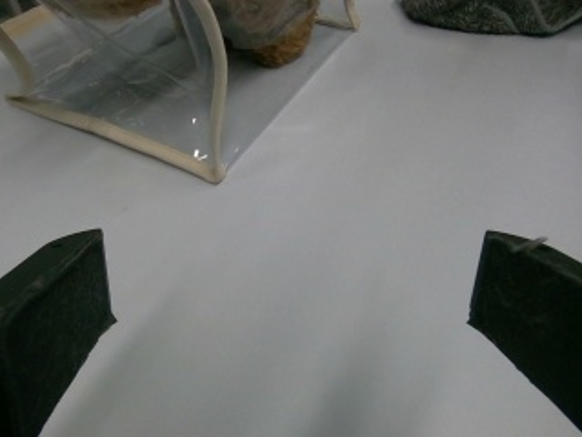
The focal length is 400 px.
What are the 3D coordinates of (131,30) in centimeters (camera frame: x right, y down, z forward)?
(-16.2, -19.1, 38.6)

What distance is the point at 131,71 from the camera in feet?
1.104

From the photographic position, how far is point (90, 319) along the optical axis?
79 mm

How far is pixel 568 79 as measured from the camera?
1.152ft

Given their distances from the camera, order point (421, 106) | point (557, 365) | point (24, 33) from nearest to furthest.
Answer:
point (557, 365)
point (421, 106)
point (24, 33)

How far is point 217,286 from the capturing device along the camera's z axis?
0.687ft

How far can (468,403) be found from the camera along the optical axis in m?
0.178

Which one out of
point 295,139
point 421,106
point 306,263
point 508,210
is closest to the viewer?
point 306,263

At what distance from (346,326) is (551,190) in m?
0.169

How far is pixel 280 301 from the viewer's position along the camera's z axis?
0.206 m

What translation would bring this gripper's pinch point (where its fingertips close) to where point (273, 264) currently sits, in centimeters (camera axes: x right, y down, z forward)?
(-0.9, 1.8, 10.6)

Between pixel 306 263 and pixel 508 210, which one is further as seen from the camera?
pixel 508 210

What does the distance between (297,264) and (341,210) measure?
49mm

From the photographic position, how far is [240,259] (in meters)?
0.221

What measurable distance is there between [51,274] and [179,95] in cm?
27.9

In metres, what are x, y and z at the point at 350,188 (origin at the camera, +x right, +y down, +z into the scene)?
(0.037, -0.019, 0.260)

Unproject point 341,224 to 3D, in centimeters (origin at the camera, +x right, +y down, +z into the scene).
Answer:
(2.9, 0.4, 24.1)

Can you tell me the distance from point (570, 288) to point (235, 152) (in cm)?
23.1

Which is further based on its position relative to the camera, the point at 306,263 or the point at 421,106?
the point at 421,106

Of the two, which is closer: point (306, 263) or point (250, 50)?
point (306, 263)

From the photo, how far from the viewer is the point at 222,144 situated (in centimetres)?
28.2

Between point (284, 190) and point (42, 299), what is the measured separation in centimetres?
20.0

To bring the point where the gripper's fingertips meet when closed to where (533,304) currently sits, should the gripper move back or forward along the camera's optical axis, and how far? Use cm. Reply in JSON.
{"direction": "back", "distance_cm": 3.4}

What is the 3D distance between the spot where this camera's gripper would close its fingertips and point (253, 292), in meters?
0.102

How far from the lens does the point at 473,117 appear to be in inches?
12.34

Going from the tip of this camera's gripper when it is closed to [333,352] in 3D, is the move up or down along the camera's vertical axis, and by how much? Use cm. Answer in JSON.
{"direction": "down", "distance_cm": 5.6}
